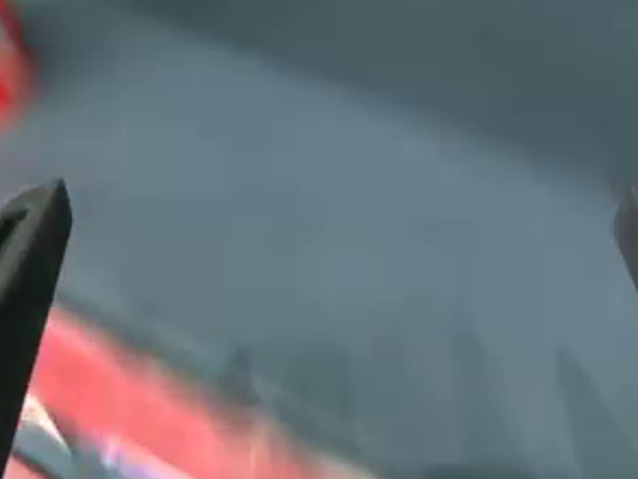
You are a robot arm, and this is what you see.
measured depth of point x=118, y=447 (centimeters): 24.1
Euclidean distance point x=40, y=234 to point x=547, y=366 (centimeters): 18.8
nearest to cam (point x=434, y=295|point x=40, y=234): point x=40, y=234
